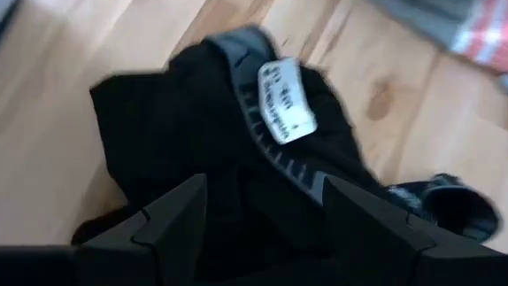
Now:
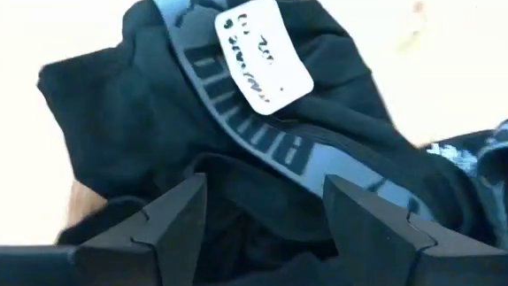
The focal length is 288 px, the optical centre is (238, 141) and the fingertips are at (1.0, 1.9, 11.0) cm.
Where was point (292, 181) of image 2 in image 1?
[304, 193]
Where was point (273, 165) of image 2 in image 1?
[290, 179]
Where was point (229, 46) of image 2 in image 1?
[263, 88]
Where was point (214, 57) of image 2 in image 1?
[254, 94]
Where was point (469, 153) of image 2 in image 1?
[414, 195]
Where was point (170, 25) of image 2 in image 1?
[232, 64]
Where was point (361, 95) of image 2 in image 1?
[346, 143]
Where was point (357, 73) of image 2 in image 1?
[343, 127]
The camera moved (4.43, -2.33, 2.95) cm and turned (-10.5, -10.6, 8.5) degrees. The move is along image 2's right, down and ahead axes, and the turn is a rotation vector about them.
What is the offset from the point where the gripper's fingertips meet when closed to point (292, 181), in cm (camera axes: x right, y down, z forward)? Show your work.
Same point in image 1: (304, 193)
Lens distortion: small
With the camera's turn undone = (304, 193) rotated by (10.5, 10.6, -8.5) degrees = (365, 126)
Disparity in x = 365 - 292 = 73 px
Pixels from centre = 365 - 238 = 127 px
Depth = (focal length * move right - pixels from centre * move ahead) / disparity = (288 * 4.43 - 127 * 2.95) / 73 = (1275.84 - 374.65) / 73 = 901.19 / 73 = 12.3 cm
Right of the camera = (x - centre x) * depth / focal length = (292 - 238) * 12.3 / 288 = 2.3 cm
Down from the camera = (y - centre y) * depth / focal length = (181 - 141) * 12.3 / 288 = 1.7 cm
From the fingertips = (right, down, depth) - fingertips = (2.3, 1.7, 12.3) - (1.0, 1.9, 11.0) = (1.3, -0.2, 1.3) cm
Between the fingers? maybe
